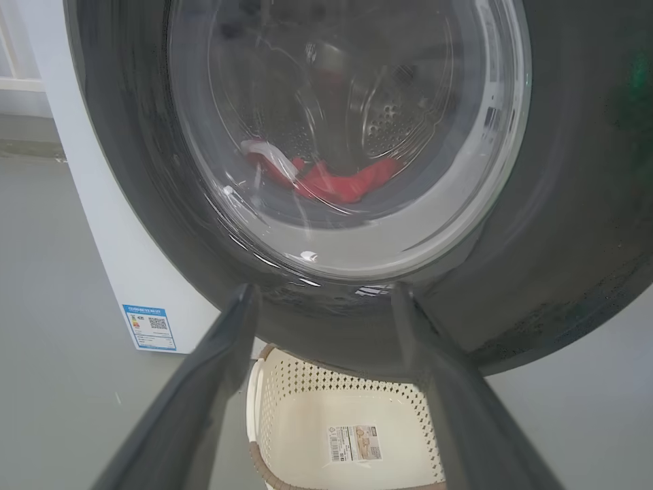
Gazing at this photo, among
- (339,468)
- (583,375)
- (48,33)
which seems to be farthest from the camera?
(583,375)

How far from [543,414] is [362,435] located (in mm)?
324

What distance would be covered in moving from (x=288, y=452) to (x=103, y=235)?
15.43 inches

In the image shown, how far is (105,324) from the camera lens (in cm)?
62.6

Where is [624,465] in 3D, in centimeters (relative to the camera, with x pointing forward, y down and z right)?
(50.2, 34.7, 46.6)

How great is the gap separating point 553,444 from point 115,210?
0.729 meters

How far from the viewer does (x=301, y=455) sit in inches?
18.63

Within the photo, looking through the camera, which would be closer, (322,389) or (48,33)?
(48,33)

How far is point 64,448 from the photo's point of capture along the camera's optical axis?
0.454 meters

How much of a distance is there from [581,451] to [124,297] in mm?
752

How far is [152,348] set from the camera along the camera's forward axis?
22.39 inches

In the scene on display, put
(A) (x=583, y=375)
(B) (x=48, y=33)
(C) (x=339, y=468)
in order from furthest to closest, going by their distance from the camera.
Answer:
(A) (x=583, y=375) → (C) (x=339, y=468) → (B) (x=48, y=33)

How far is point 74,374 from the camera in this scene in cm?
54.1

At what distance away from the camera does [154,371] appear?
560 millimetres

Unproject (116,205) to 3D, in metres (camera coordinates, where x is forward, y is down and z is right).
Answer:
(0.398, -0.048, -0.256)

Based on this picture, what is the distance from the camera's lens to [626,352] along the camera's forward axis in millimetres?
694

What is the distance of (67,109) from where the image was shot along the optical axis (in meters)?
0.324

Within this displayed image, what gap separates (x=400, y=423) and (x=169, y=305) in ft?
1.307

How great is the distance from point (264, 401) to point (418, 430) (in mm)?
242

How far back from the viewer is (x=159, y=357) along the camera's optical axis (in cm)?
58.5

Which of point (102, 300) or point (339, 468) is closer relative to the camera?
point (339, 468)

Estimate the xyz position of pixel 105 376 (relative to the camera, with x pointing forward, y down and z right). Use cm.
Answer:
(54.5, 22.0, -36.9)
